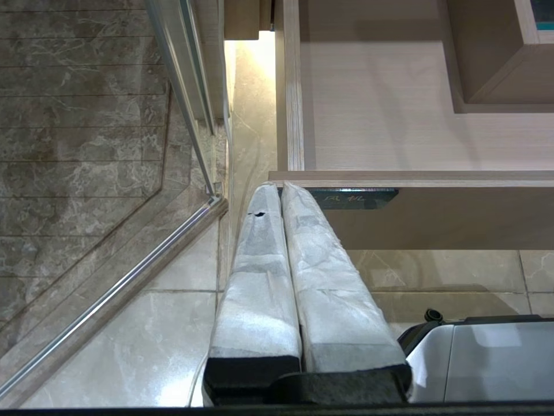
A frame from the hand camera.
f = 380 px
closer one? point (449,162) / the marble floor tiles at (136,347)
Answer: point (449,162)
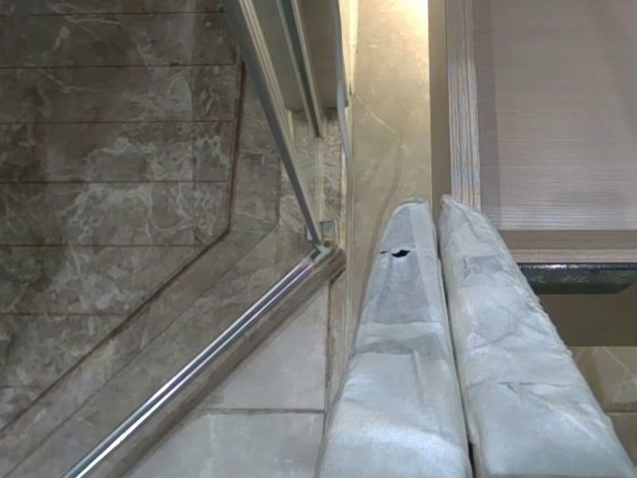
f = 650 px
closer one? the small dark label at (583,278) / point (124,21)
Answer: the small dark label at (583,278)
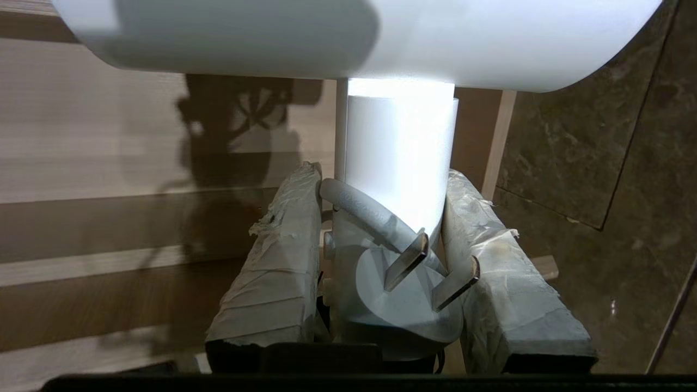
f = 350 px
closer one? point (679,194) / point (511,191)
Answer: point (679,194)
